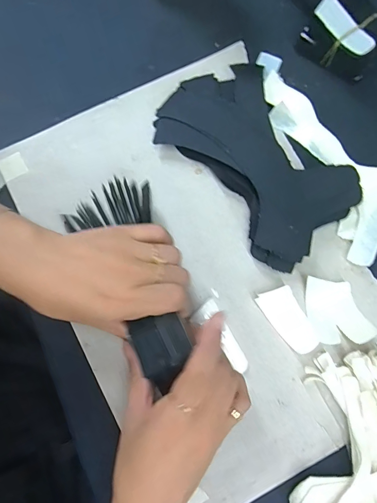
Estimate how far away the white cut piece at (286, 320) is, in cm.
31.6
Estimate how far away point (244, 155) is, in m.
0.327
